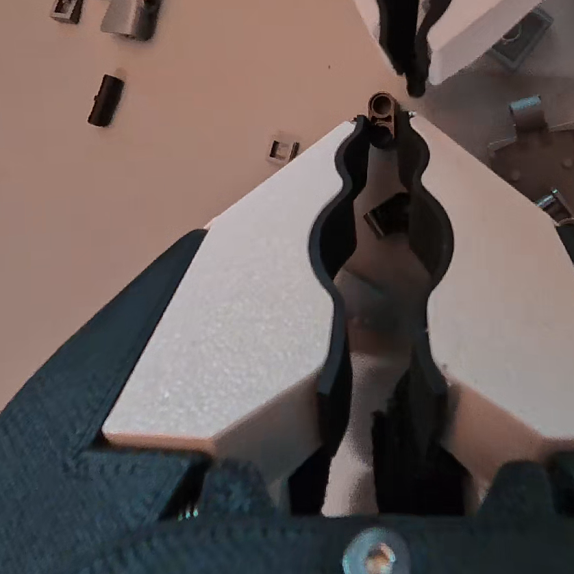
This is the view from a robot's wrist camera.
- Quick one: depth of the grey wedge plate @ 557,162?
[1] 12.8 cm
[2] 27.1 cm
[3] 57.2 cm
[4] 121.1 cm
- [1] 12.8 cm
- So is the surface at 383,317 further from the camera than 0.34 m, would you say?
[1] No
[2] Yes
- [1] No
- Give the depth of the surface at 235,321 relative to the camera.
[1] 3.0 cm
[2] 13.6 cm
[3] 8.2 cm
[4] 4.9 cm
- [3] 8.2 cm
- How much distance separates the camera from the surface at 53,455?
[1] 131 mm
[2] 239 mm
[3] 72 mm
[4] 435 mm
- [3] 72 mm
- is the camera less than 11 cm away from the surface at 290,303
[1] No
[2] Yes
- [2] Yes
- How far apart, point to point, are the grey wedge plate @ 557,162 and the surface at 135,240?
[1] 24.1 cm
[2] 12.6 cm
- [2] 12.6 cm
